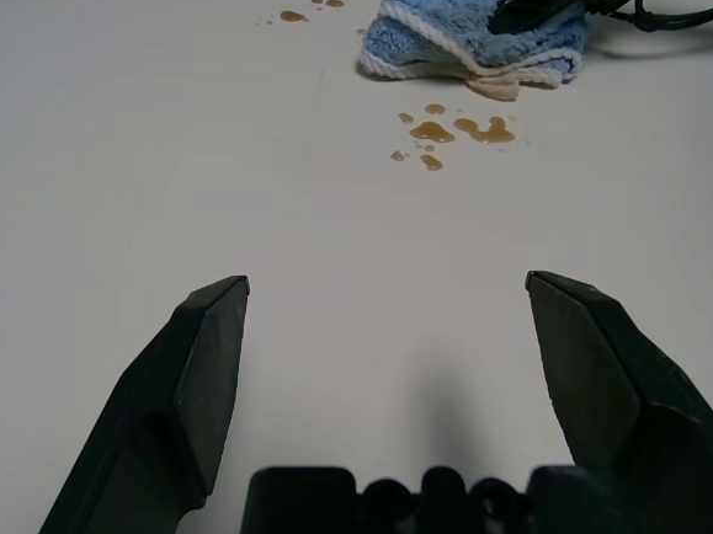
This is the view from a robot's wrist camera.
**Question:** How far is the point at [628, 449] located from the point at [393, 292] in cm?
**Answer:** distance from the point at [628, 449] to the point at [393, 292] is roughly 12.5 cm

**Question:** What's the z-distance of the point at [285, 431] from the camera in cm?
**Answer:** The point at [285, 431] is at a depth of 15.7 cm.

**Question:** Please report the distance between the lens and the point at [690, 532]. Use cm.
**Answer:** Seen from the camera, the point at [690, 532] lies at a depth of 6.9 cm.

**Question:** what's the real distance the point at [690, 532] to the point at [285, 431]
Use cm.
**Answer:** The Euclidean distance from the point at [690, 532] to the point at [285, 431] measures 11.4 cm.

**Question:** Determine whether the point at [434, 439] is positioned at a distance of less than 20 cm from the camera. Reply YES or NO.
**Answer:** YES

**Question:** Does the camera see the point at [393, 292] from a shorter distance than the point at [452, 192]? Reply YES or NO.
**Answer:** YES

**Question:** how far away is the point at [628, 449] from the camera in this shot
Use cm.
**Answer:** The camera sees the point at [628, 449] at a depth of 7.9 cm.

**Question:** I want to know how far the point at [278, 174] is from the camera. Use cm.
**Answer:** Seen from the camera, the point at [278, 174] lies at a depth of 24.4 cm.

